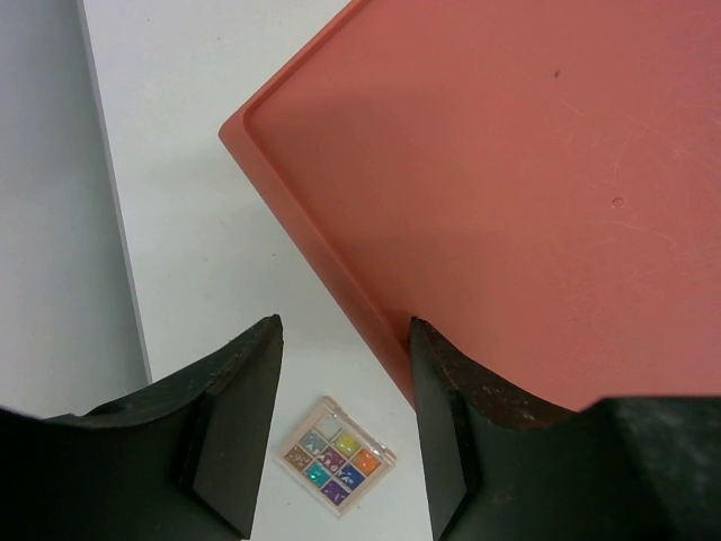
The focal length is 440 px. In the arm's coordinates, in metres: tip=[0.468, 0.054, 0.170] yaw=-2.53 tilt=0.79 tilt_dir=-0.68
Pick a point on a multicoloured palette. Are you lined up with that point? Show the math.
Multicoloured palette: pixel (336, 455)
Spot straight below the gripper: (348, 322)
Error right in the image ≈ -0.060 m
Error up in the image ≈ -0.143 m
Image right, in the arm's axes = (cos(yaw), sin(yaw)) = (cos(-2.53), sin(-2.53)) = (-0.819, -0.574)
Image up, in the arm's axes = (-sin(yaw), cos(yaw)) = (0.574, -0.819)
Move = error right × image right + error up × image up = -0.060 × (-0.819, -0.574) + (-0.143) × (0.574, -0.819) = (-0.033, 0.152) m
New position = tip + move = (0.468, 0.054) + (-0.033, 0.152) = (0.435, 0.206) m
Distance to move = √((-0.033)² + 0.152²) = 0.156 m
Lined up (within 0.02 m)? 0.156 ≥ 0.02, so no
